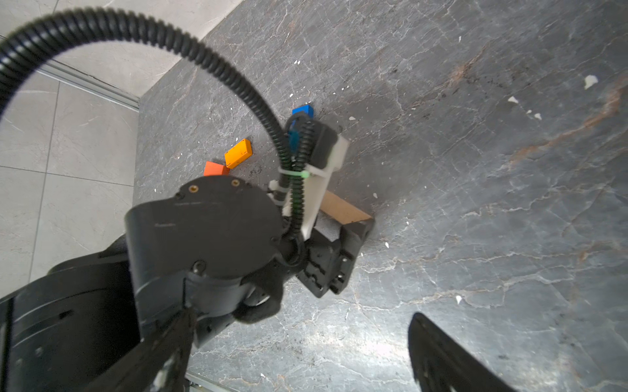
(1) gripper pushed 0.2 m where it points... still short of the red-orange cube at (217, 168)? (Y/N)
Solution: Y.
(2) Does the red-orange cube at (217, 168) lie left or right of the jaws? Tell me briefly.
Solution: Easy: left.
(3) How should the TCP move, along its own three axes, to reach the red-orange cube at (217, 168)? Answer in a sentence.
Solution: Shift 0.160 m to the left, 0.060 m down and 0.350 m forward.
